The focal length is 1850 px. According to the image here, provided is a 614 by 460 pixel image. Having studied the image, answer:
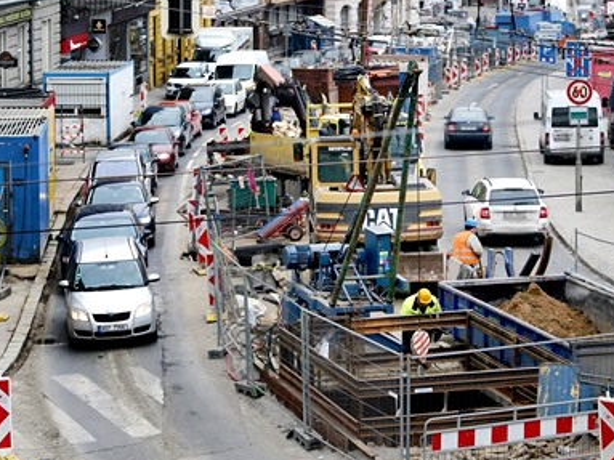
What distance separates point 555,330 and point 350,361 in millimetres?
3651

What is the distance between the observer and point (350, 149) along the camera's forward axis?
3727 cm

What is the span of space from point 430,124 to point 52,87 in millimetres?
17588

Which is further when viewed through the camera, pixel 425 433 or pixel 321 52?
pixel 321 52

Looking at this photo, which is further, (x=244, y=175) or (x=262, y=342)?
(x=244, y=175)

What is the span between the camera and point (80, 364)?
28.7 meters

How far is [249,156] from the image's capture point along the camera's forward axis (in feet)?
141

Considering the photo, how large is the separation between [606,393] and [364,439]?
301 cm

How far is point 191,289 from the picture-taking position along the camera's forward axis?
113ft

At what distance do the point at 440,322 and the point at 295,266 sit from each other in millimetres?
4898

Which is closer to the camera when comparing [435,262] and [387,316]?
[387,316]

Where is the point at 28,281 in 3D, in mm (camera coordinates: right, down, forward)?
(-5242, 964, 34929)

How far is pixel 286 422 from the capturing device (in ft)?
81.7

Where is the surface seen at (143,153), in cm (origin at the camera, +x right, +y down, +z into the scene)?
(-394, -186, 4472)

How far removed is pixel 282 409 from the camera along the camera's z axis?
25.5 metres

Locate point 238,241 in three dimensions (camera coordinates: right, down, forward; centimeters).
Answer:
(-139, 23, 3732)

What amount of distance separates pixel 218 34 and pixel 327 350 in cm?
4914

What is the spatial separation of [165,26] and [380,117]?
328 inches

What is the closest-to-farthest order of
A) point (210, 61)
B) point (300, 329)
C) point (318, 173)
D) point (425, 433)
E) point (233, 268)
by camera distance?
point (425, 433)
point (300, 329)
point (233, 268)
point (318, 173)
point (210, 61)

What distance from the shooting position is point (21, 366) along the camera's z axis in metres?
28.6

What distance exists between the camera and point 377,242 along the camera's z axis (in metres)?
30.2

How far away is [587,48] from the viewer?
6473 cm

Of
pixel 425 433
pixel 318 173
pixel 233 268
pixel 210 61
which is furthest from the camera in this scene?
pixel 210 61
